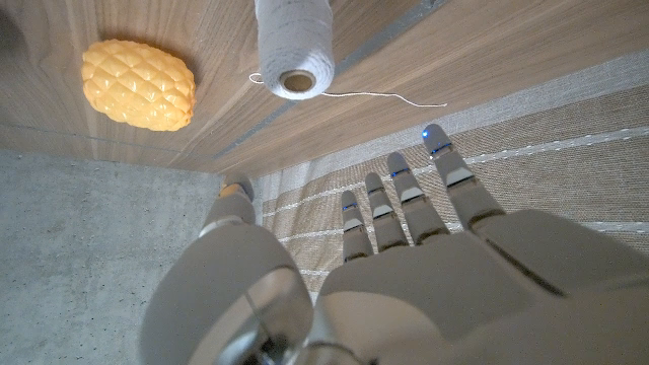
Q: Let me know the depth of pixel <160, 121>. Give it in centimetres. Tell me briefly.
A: Its depth is about 25.3 centimeters.
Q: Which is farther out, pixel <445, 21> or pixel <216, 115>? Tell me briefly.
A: Pixel <216, 115> lies farther out.
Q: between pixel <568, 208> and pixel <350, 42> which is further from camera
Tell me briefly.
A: Pixel <568, 208>.
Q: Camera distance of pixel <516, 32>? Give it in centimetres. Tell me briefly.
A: Roughly 25.1 centimeters.
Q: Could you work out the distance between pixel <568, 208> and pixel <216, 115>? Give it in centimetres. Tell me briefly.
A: About 55.9 centimeters apart.
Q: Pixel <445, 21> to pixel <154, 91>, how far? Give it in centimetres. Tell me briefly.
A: roughly 31.2 centimeters
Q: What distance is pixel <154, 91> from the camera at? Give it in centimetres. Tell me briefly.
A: The depth is 23.5 centimeters.
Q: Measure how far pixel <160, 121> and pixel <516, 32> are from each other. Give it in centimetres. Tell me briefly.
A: Approximately 41.0 centimeters.
